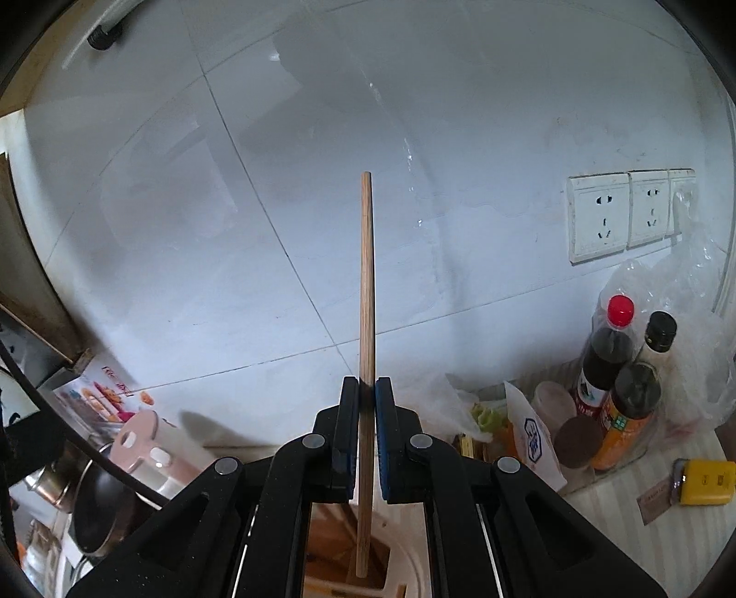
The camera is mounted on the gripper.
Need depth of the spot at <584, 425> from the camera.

8.6 inches

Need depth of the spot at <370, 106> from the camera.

6.4 inches

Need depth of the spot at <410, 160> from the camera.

7.4 inches

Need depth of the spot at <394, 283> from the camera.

9.9 inches

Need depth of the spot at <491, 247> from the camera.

9.0 inches

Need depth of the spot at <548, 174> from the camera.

7.3 inches

